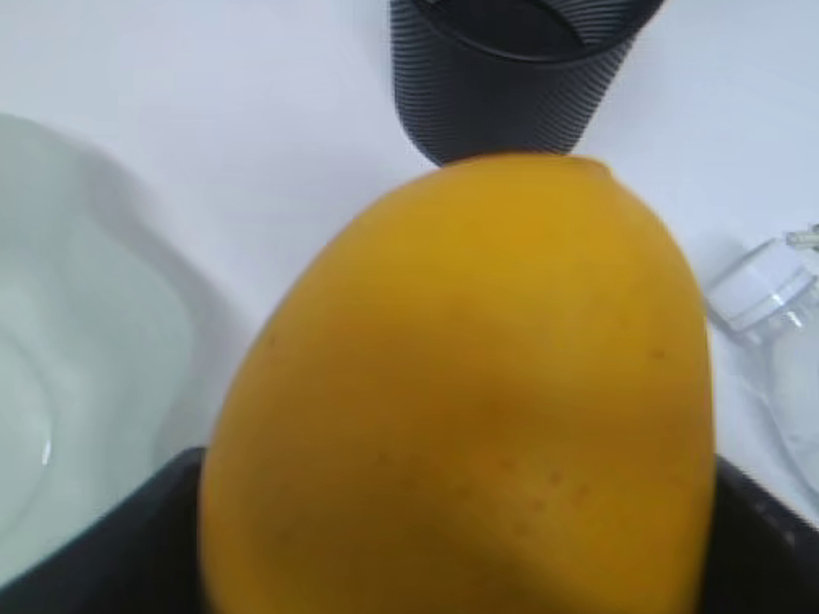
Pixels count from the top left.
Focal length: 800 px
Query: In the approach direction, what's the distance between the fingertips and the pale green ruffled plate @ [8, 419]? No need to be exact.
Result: roughly 14 centimeters
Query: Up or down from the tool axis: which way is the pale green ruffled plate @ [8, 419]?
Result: down
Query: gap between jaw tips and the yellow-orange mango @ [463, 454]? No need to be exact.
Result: roughly 5 centimeters
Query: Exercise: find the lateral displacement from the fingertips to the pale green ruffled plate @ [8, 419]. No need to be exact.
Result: 15 centimeters to the left
